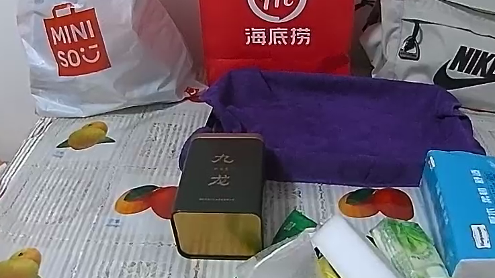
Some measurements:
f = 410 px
Moving the dark tin at (220, 195) horizontally to reach the white plastic bag at (86, 7): right or left?
left
From what you can see, is the dark tin at (220, 195) narrow enough to fit between fingers opened to 0.1 m? Write 1 for yes and 0 for no.
1
To get to the dark tin at (220, 195), what vertical direction in the photo does the white plastic bag at (86, 7) need to move in?
down
